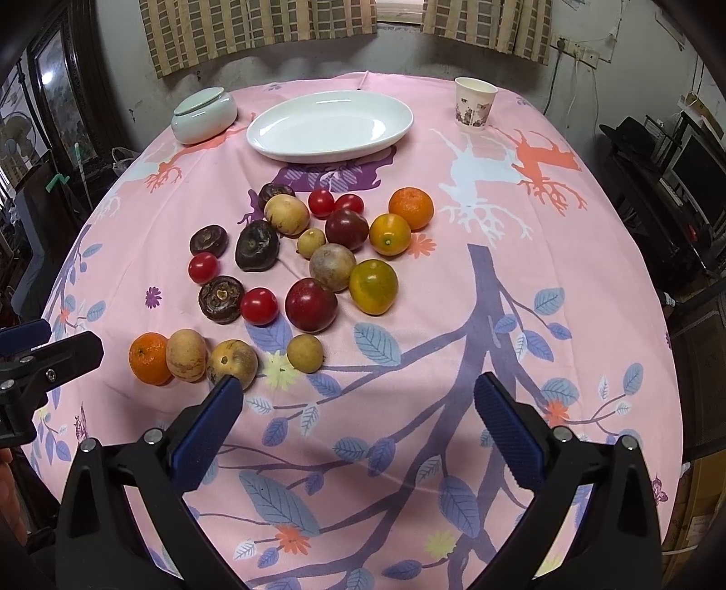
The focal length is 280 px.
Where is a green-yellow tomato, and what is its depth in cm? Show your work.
Location: (373, 286)
Opposite edges: (373, 259), (373, 316)
Size in pixels = 316 - 259 = 57 px
True size ≈ 4.4 cm
Distance from the camera = focal length * true size / size in pixels = 280 * 4.4 / 57 = 21.6 cm
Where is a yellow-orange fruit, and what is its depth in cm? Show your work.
Location: (389, 235)
Opposite edges: (369, 234), (411, 234)
Size in pixels = 411 - 369 = 42 px
True size ≈ 3.7 cm
Distance from the camera = focal length * true size / size in pixels = 280 * 3.7 / 42 = 24.7 cm
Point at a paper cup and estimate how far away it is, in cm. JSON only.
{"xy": [475, 103], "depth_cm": 33.6}
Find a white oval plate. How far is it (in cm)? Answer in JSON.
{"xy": [331, 125], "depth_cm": 39.2}
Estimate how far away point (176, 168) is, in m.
0.37
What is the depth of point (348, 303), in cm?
23.5
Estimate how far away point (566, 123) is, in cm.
81.2
